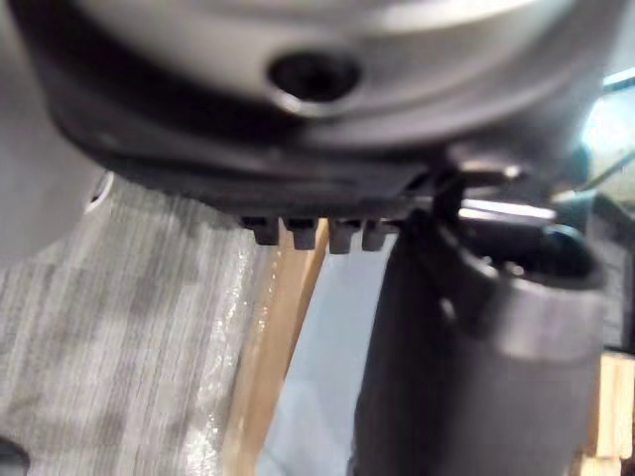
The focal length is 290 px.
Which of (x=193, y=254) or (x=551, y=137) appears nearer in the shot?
(x=551, y=137)

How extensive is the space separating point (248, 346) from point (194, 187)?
54.9 centimetres

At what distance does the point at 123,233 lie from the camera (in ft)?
1.89

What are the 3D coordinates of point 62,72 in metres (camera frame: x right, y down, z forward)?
(-0.040, -0.027, 0.044)

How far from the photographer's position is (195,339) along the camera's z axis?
2.196 feet

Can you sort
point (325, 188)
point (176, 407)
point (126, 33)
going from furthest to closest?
point (176, 407)
point (325, 188)
point (126, 33)

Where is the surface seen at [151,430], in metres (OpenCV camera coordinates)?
(-0.384, 0.380, 0.639)

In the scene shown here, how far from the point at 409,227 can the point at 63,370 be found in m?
0.74

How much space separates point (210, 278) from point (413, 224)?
0.68 metres

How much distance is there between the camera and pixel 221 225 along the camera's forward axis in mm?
671

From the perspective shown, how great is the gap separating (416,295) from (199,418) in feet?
2.63

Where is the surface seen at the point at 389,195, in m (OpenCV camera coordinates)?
(0.013, -0.013, 0.065)

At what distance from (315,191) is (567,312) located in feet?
0.16

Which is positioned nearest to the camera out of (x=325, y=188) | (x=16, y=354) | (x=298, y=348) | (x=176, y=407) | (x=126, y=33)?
(x=126, y=33)

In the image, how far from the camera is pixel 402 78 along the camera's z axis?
45 mm

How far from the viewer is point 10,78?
5.16 inches

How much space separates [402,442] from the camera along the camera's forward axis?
0.06 meters

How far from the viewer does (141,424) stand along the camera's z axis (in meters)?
0.63

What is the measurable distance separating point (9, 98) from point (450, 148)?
0.680 feet

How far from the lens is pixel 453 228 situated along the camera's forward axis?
5.4cm

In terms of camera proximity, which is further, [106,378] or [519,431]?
[106,378]

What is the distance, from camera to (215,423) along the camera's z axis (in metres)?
0.70
